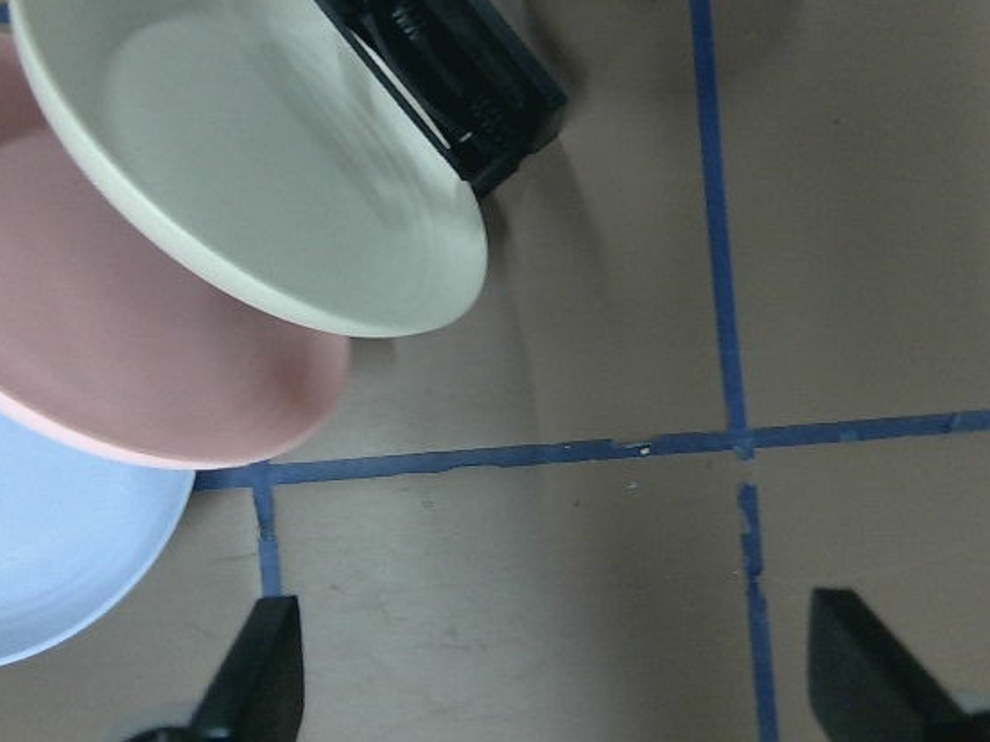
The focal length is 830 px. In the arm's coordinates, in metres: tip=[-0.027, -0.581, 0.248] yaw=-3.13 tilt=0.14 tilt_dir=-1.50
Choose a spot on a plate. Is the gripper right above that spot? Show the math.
Plate: at (214, 104)
Spot straight below the gripper: (518, 445)
Offset right in the picture ≈ -0.116 m
Offset up in the picture ≈ 0.145 m
Picture right, in the arm's axes = (cos(yaw), sin(yaw)) = (cos(-3.13), sin(-3.13)) = (-1.000, -0.012)
Picture up, in the arm's axes = (-sin(yaw), cos(yaw)) = (0.012, -1.000)
Move = offset right × picture right + offset up × picture up = -0.116 × (-1.000, -0.012) + 0.145 × (0.012, -1.000) = (0.118, -0.144) m
Goal = tip + move = (-0.027, -0.581) + (0.118, -0.144) = (0.091, -0.725) m
Length of the move = √(0.118² + (-0.144)²) = 0.186 m
Lined up (within 0.02 m)? 0.186 ≥ 0.02, so no
